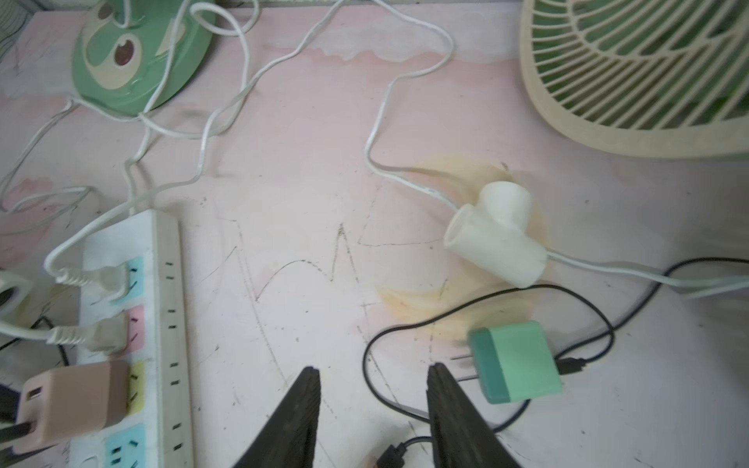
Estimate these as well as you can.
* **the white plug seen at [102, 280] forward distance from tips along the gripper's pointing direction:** 11.1 cm.
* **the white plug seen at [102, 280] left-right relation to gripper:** Left.
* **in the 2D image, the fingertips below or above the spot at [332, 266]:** Below.
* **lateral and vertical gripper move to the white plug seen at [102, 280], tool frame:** 22.2 cm left, 4.2 cm down.
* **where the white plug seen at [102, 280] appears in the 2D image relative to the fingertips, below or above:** Above.
